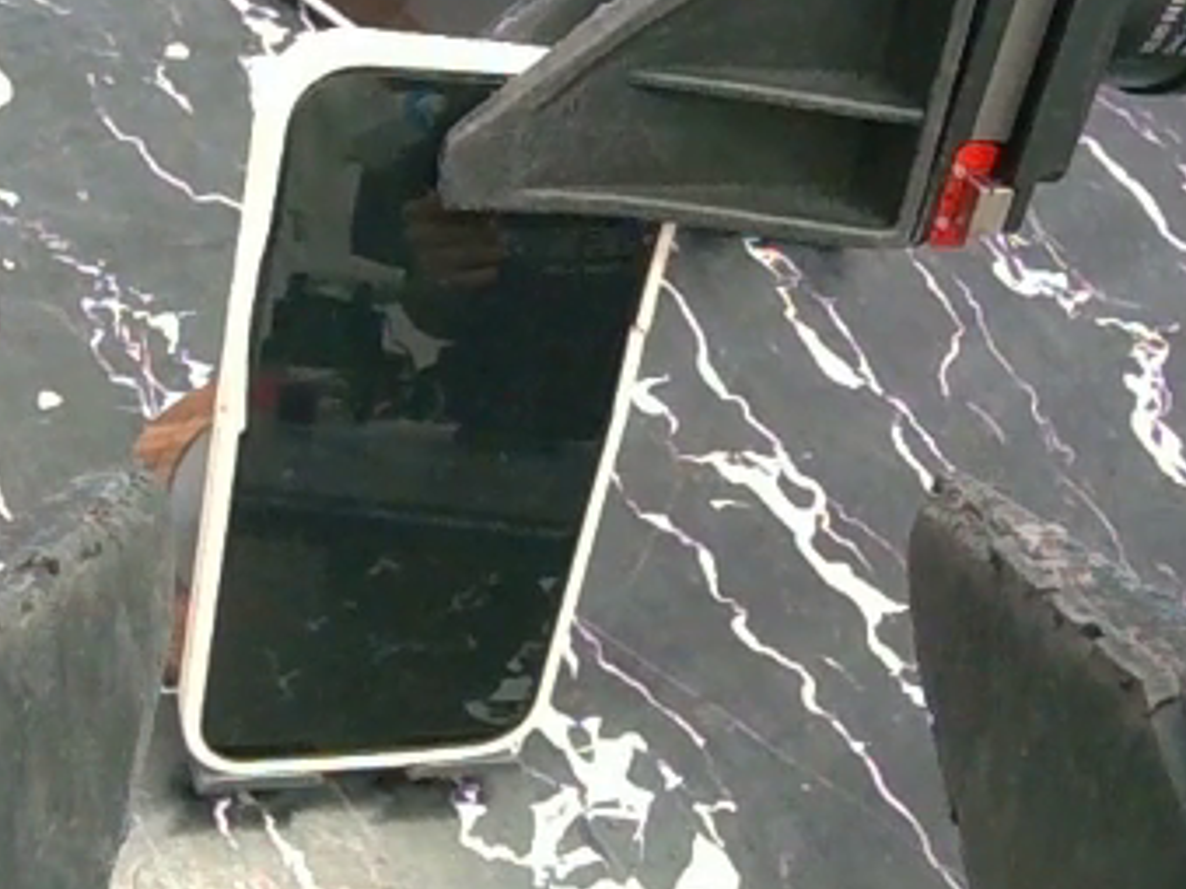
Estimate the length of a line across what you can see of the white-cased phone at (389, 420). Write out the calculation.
Physical span ≈ 7.6 cm
Edges: (214, 395), (613, 453)
Span in the image = √((613 − 214)² + (453 − 395)²) = 403 px
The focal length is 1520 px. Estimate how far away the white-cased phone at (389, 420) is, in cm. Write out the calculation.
Distance = focal length × physical span ÷ span in the image = 1520 × 7.6 ÷ 403 = 28.7 cm
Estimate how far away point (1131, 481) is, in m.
0.479
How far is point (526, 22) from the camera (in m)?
0.259
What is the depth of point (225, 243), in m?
0.395
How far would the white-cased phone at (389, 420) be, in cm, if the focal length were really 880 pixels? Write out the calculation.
Distance = focal length × physical span ÷ span in the image = 880 × 7.6 ÷ 403 = 16.6 cm
